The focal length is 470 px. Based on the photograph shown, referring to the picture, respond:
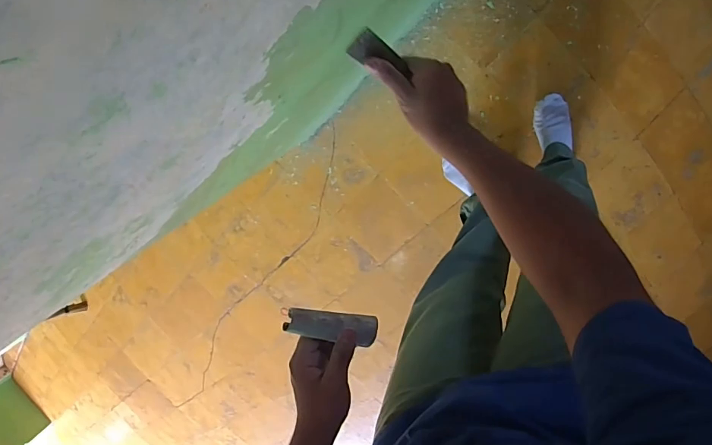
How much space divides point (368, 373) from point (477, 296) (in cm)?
88.2

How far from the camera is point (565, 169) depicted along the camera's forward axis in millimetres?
972

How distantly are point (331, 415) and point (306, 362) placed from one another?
6.3 centimetres

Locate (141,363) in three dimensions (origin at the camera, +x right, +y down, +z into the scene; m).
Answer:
(-0.985, 0.690, 1.972)

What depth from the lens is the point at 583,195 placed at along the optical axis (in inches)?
35.54

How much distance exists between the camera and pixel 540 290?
384mm

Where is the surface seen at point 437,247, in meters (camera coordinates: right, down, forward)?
(0.234, 0.072, 1.320)

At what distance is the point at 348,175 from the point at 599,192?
2.324 ft

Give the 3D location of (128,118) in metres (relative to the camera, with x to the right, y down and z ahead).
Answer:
(-0.154, -0.070, 0.286)

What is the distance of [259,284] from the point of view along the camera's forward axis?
61.66 inches

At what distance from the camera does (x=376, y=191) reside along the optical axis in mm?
1307

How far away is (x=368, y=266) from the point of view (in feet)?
4.593

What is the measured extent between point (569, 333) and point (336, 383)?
0.229 metres

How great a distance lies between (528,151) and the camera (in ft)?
3.731

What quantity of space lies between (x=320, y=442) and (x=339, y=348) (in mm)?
105

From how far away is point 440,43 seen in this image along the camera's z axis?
1085mm

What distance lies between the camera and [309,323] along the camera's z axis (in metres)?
0.450

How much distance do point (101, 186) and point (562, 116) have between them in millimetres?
1026
